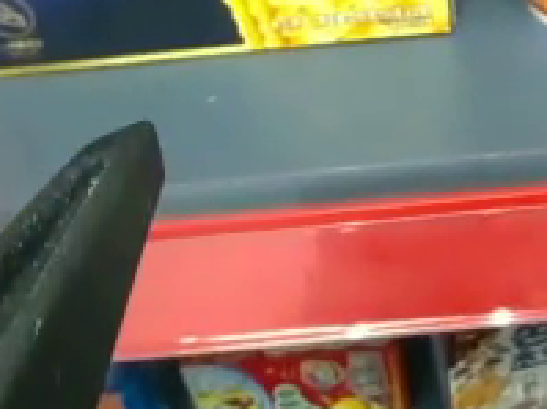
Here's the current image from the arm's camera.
Operator: Work out how far the spot at pixel (474, 295) is from the camera's viewpoint.
Robot: 25.6 centimetres.
Operator: Please tell me the depth of the red strip at (496, 253) as seen from the camera.
Robot: 25.1 centimetres.
Operator: Between the red strip at (496, 253) and the spot at pixel (86, 240), how far is it?
Robot: 16.7 centimetres.
Operator: how far away is the spot at pixel (325, 116) from the camera in this shot
Robot: 28.1 centimetres.
Operator: What distance is the spot at pixel (191, 102) from the camera at?
Robot: 29.8 centimetres.
